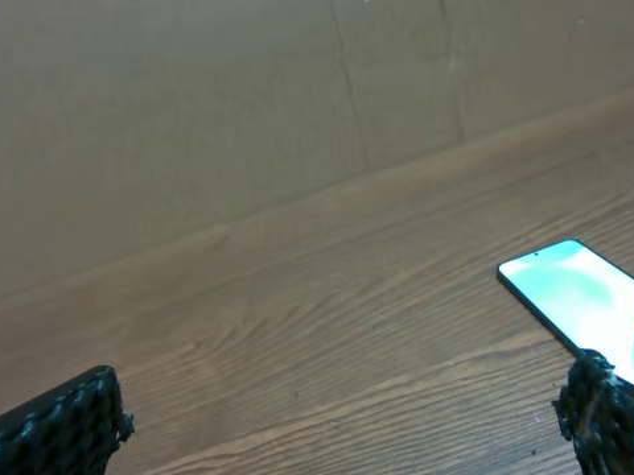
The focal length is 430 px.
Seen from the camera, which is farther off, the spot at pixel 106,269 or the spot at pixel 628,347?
Looks like the spot at pixel 106,269.
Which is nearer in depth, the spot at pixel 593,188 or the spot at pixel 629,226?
The spot at pixel 629,226 is nearer.
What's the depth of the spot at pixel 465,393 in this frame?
About 27.4 cm.
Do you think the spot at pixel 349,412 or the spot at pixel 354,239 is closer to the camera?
Going with the spot at pixel 349,412.
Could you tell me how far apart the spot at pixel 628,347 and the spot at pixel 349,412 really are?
roughly 18.1 cm
